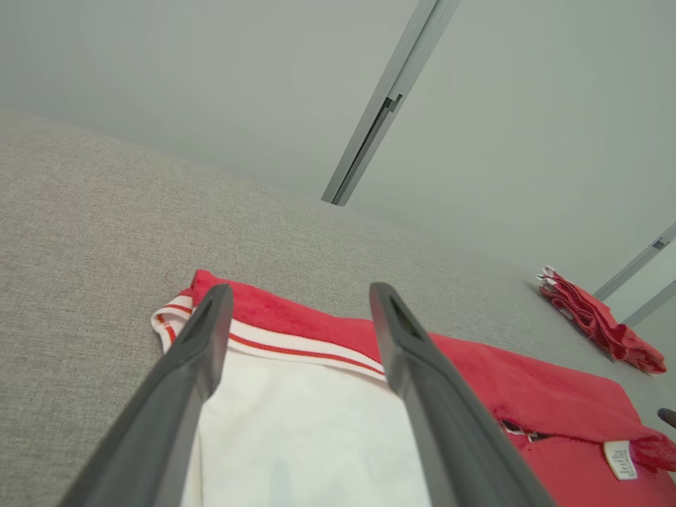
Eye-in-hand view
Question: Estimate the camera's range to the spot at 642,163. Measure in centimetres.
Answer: 92.9 centimetres.

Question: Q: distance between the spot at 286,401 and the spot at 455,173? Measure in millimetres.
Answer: 777 millimetres.

